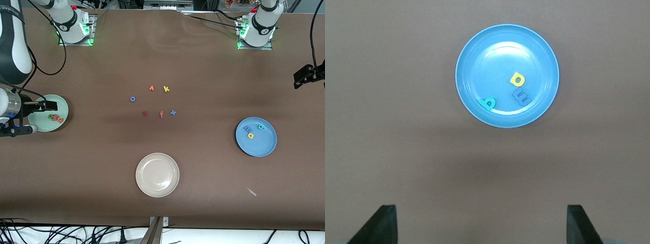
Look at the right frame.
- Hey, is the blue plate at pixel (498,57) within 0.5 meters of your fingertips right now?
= yes
